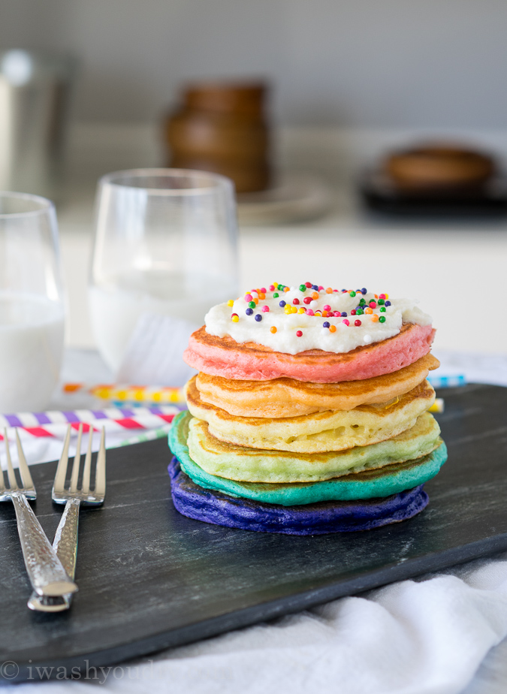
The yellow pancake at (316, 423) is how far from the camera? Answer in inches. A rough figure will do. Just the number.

20

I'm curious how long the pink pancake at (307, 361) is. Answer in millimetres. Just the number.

97

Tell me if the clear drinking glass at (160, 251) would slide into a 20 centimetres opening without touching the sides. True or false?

true

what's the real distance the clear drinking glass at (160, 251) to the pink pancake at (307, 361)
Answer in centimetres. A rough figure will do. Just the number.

24

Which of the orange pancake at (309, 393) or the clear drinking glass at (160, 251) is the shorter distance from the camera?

orange pancake

